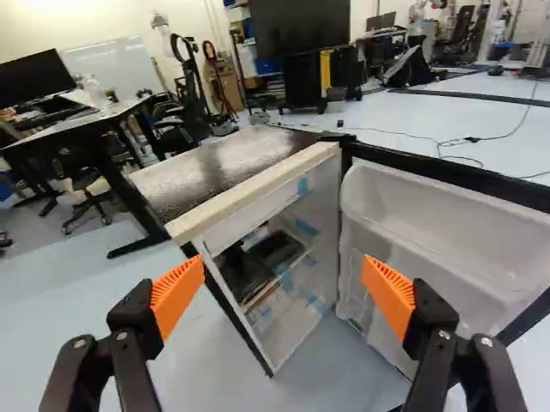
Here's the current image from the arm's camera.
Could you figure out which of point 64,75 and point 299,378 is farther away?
point 64,75
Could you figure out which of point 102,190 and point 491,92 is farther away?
point 491,92
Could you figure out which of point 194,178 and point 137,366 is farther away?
point 194,178
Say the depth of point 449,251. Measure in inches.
16.1
